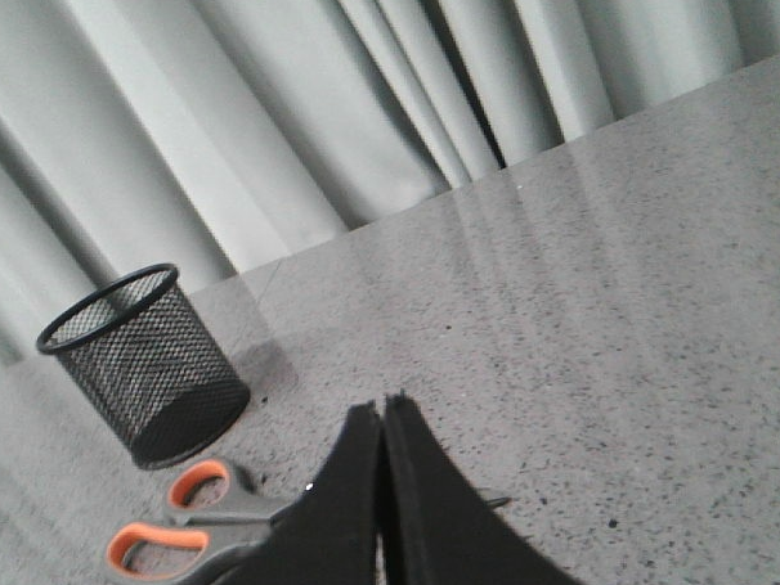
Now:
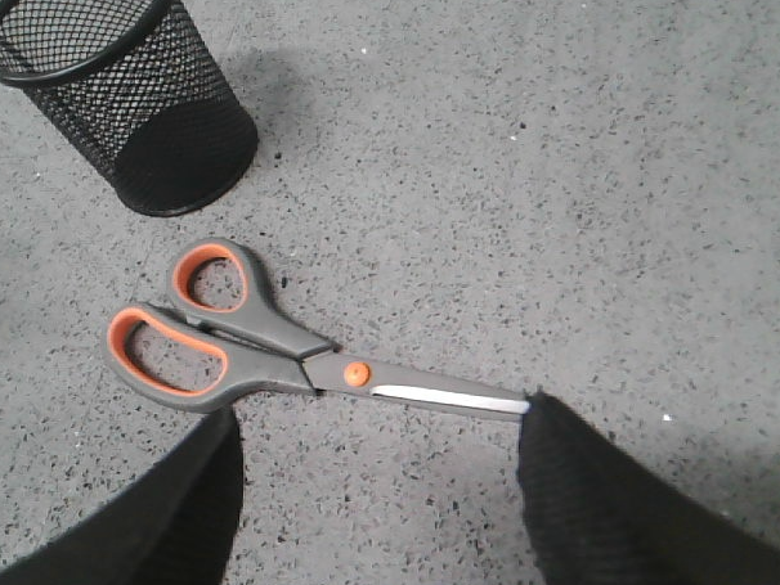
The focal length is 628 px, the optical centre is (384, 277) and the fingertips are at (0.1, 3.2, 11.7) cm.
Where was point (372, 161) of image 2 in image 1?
[337, 381]
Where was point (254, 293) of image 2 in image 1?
[234, 484]
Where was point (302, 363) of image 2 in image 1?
[272, 523]
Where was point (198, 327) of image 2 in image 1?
[185, 524]
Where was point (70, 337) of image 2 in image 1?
[75, 575]
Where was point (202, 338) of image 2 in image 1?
[186, 529]
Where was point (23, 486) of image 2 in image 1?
out of view
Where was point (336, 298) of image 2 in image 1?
[307, 477]
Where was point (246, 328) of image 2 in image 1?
[225, 512]
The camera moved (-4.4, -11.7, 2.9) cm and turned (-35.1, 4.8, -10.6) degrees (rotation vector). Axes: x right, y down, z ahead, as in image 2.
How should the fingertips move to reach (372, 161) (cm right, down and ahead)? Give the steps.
Match in image 1: (337, 381)
Lens distortion: small
Without the rotation = (337, 381) rotated by (35.1, -4.8, 10.6) degrees = (294, -42)
Parallax in y = -42 - 161 = -203 px
Pixels from centre = -42 - 277 = -319 px
Depth = (focal length * move down - pixels from centre * move ahead) / parallax = (628 * (-11.7) - (-319) * 2.9) / (-203) = (-7347.6 - (-925.1)) / (-203) = -6422.5 / (-203) = 31.6 cm
Right of the camera = (x - centre x) * depth / focal length = (372 - 384) * 31.6 / 628 = -0.6 cm
Down from the camera = (y - centre y) * depth / focal length = (161 - 277) * 31.6 / 628 = -5.8 cm
From the fingertips = (right, down, depth) - fingertips = (-0.6, -5.8, 31.6) - (0.1, 3.2, 11.7) = (-0.7, -9.0, 19.9) cm
Would closing now pinch that exact spot? no
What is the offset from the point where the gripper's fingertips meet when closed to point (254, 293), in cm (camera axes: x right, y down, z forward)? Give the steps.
Match in image 1: (234, 484)
Lens distortion: small
Without the rotation = (234, 484) rotated by (35.1, -4.8, 10.6) degrees = (175, 51)
Parallax in y = 51 - 293 = -242 px
Pixels from centre = 51 - 277 = -226 px
Depth = (focal length * move down - pixels from centre * move ahead) / parallax = (628 * (-11.7) - (-226) * 2.9) / (-242) = (-7347.6 - (-655.4)) / (-242) = -6692.2 / (-242) = 27.7 cm
Right of the camera = (x - centre x) * depth / focal length = (254 - 384) * 27.7 / 628 = -5.7 cm
Down from the camera = (y - centre y) * depth / focal length = (293 - 277) * 27.7 / 628 = 0.7 cm
From the fingertips = (right, down, depth) - fingertips = (-5.7, 0.7, 27.7) - (0.1, 3.2, 11.7) = (-5.8, -2.5, 16.0) cm
Would closing now pinch that exact spot? no
